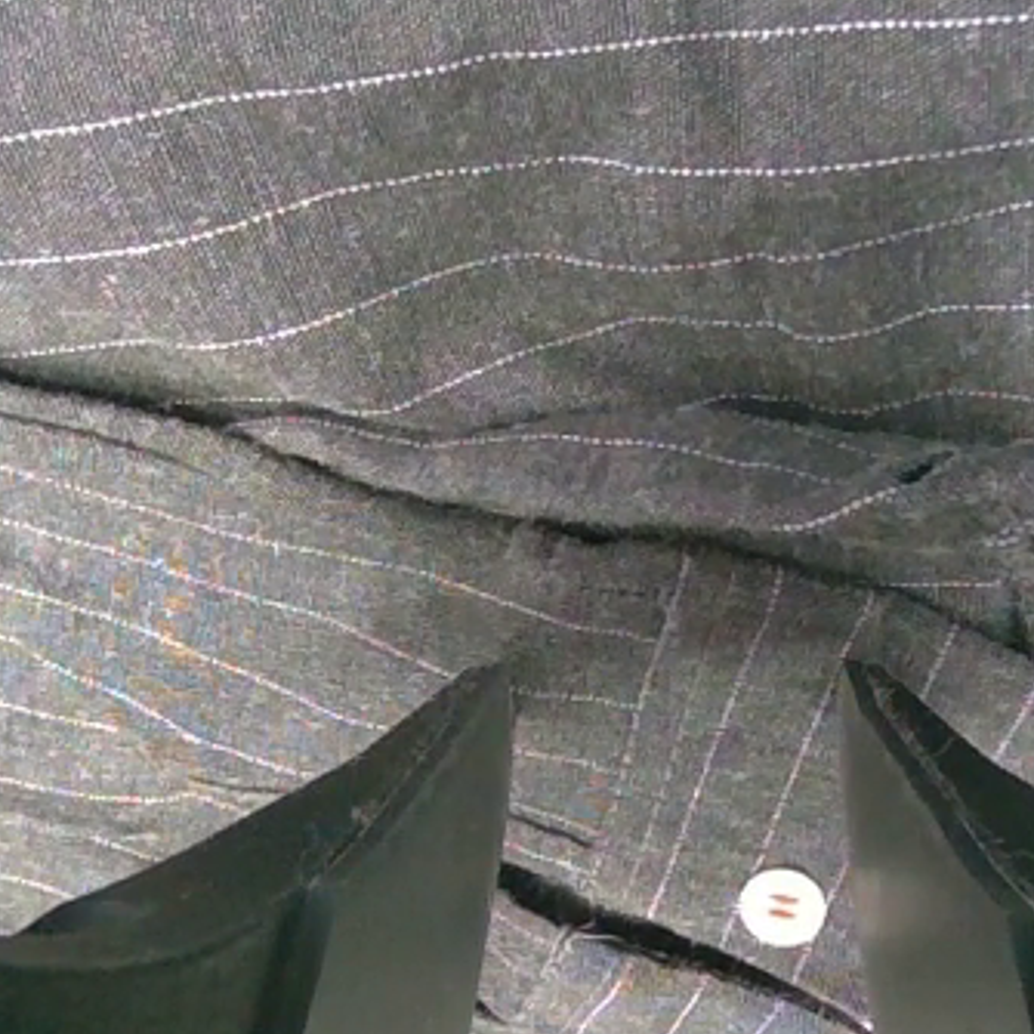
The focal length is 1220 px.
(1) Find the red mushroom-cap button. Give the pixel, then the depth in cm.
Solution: I don't see any red mushroom-cap button in this image.
(2) Point to a pale button, then give the depth in cm.
Solution: <776, 905>, 16 cm
